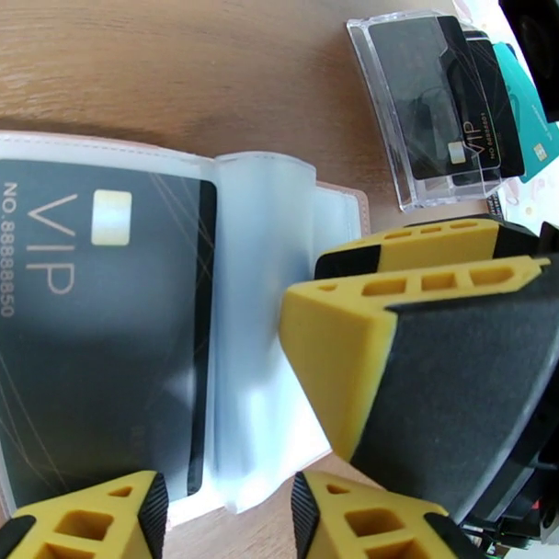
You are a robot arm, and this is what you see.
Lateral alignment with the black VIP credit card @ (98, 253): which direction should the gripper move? left
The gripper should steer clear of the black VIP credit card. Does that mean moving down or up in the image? down
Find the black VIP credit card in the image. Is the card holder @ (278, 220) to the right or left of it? right
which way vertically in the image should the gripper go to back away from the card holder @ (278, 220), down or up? down
